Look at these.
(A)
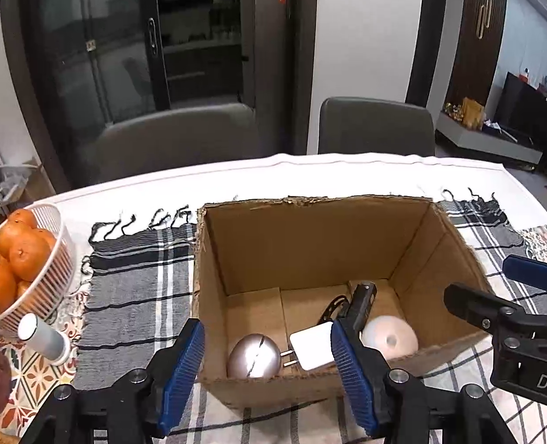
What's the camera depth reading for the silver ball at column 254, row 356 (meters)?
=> About 0.237 m.
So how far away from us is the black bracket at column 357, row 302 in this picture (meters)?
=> About 0.282 m.
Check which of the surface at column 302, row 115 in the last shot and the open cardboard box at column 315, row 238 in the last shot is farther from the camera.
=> The surface at column 302, row 115 in the last shot.
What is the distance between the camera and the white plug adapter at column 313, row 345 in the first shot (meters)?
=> About 0.258 m.
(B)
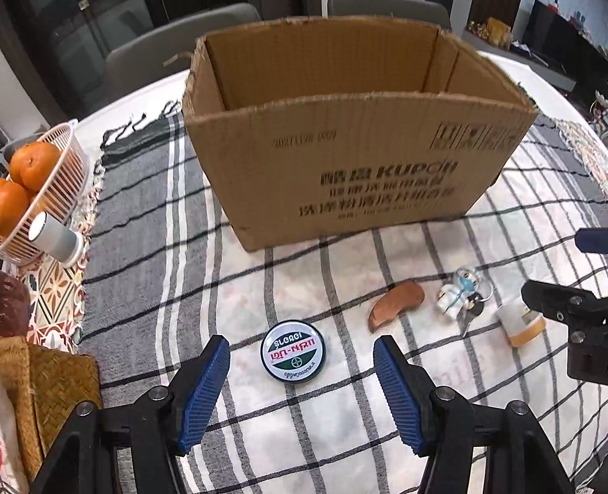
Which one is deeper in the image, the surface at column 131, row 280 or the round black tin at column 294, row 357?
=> The surface at column 131, row 280.
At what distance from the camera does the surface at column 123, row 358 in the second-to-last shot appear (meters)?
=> About 0.260 m.
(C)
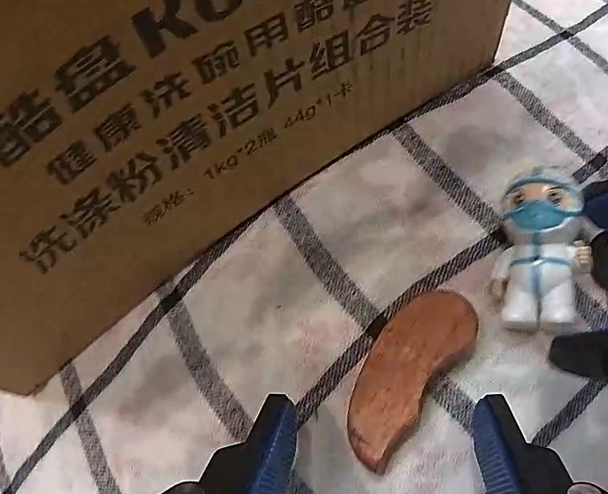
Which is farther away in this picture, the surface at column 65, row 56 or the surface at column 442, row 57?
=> The surface at column 442, row 57.
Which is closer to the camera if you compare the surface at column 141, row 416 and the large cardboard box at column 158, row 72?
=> The large cardboard box at column 158, row 72.
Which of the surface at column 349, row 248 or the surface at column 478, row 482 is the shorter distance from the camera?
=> The surface at column 478, row 482.
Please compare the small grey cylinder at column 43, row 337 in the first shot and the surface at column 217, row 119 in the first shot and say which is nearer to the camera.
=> The small grey cylinder at column 43, row 337 in the first shot.
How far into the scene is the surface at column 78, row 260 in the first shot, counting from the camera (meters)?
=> About 0.369 m.
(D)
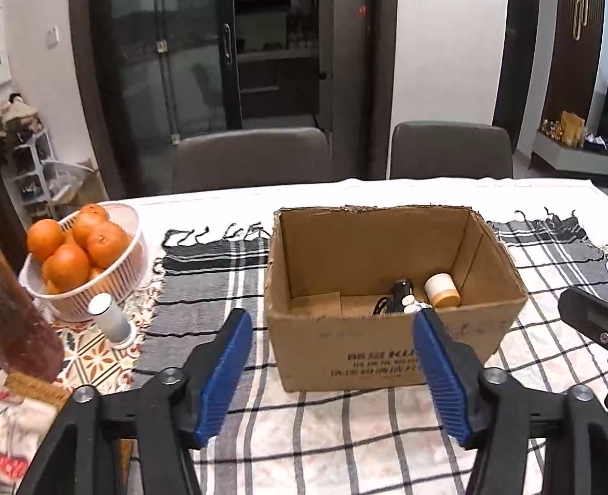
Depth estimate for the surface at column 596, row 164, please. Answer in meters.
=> About 1.877 m.
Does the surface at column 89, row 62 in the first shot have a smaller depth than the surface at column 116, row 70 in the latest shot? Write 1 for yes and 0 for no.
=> 1
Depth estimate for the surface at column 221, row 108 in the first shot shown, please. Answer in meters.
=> About 0.547 m.
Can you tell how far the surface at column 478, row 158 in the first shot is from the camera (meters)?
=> About 2.194 m.
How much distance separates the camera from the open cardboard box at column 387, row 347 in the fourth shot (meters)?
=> About 0.264 m.
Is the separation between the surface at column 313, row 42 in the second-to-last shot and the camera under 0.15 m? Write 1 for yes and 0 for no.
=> 1
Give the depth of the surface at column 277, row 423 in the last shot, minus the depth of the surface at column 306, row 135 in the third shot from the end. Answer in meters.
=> 0.177 m.
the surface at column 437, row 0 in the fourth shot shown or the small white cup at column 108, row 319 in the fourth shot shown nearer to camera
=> The small white cup at column 108, row 319 in the fourth shot shown.
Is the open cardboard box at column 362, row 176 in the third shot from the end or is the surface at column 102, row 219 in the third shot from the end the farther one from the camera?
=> The surface at column 102, row 219 in the third shot from the end.
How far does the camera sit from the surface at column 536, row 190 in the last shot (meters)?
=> About 0.659 m.
